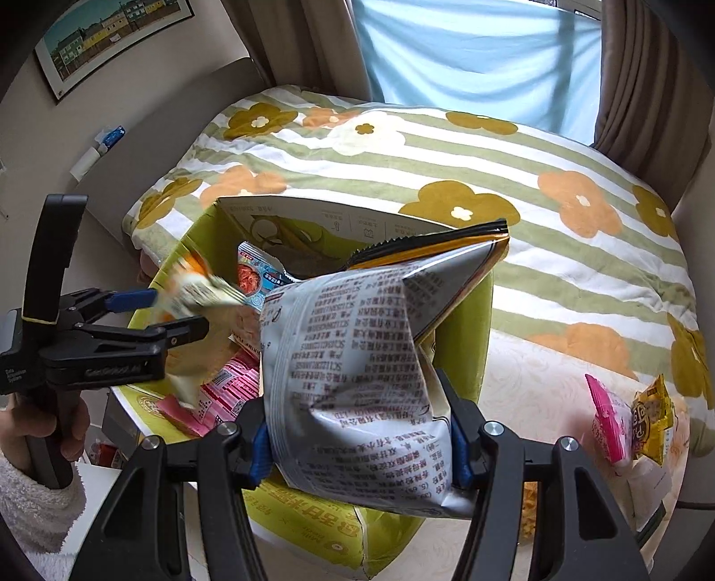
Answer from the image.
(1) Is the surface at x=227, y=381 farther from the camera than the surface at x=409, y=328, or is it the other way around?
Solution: surface at x=227, y=381
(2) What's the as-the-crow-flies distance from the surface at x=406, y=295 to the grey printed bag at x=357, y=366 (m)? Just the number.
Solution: 0.025
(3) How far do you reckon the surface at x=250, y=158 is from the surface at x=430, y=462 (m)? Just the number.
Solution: 0.996
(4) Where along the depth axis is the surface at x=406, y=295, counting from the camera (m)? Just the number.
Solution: 0.078
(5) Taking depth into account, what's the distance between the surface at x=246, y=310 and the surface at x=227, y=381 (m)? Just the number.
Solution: 0.075
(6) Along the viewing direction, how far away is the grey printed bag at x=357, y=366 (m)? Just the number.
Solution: 0.078
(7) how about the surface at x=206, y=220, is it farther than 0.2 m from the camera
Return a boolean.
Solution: True
